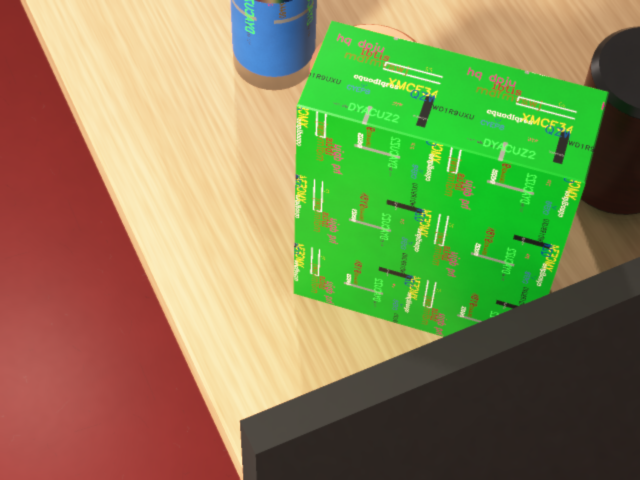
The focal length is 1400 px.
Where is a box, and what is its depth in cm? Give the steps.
Pixel: (434, 180)
Edge pixels: (296, 155), (570, 225)
Span in the image = √((570 − 296)² + (225 − 155)²) = 283 px
Real span ≈ 15.0 cm
Depth = focal length × real span / span in the image = 1400 × 15.0 / 283 = 74.2 cm
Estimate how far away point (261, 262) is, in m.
0.894
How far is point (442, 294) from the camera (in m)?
0.826
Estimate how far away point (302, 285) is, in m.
0.870
